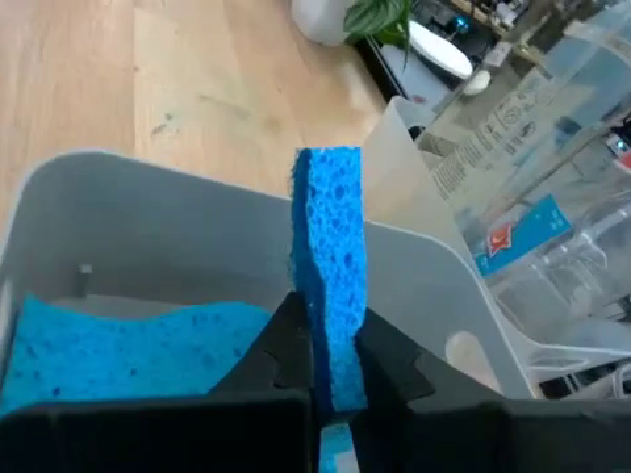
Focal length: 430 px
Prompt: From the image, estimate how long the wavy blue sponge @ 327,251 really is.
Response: ~0.057 meters

